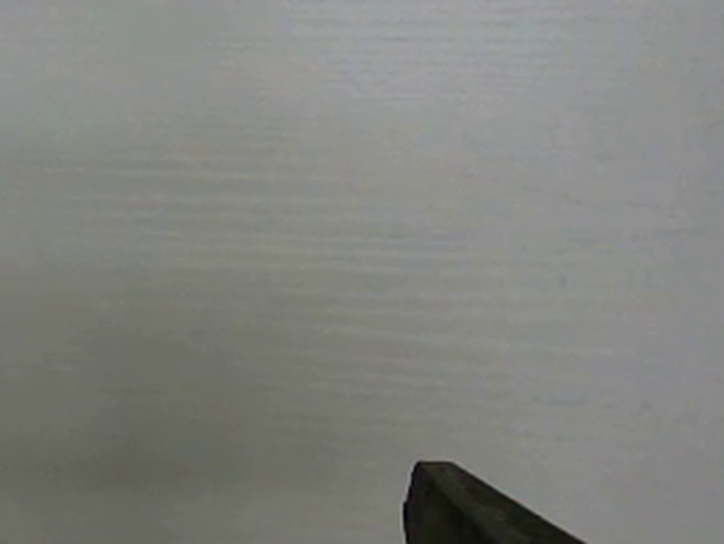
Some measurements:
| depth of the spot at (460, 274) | 27 centimeters. |
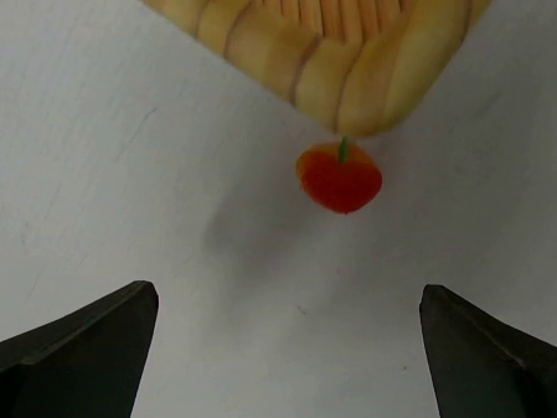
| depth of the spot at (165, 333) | 21 centimeters. |
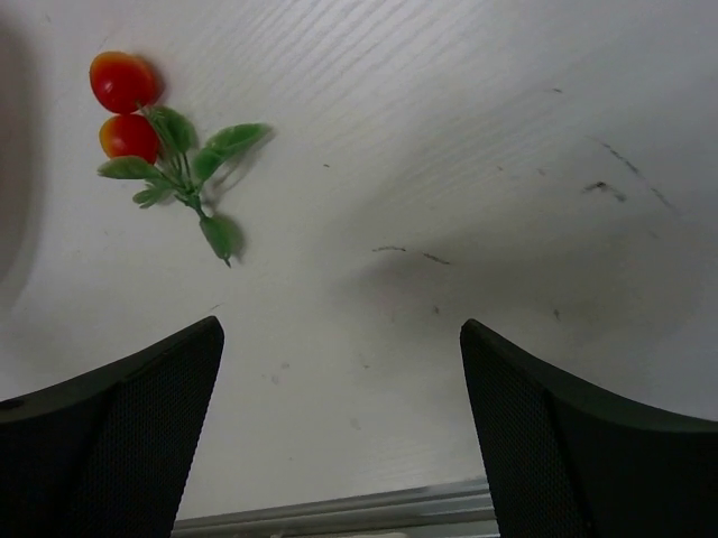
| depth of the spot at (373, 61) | 16 centimeters. |
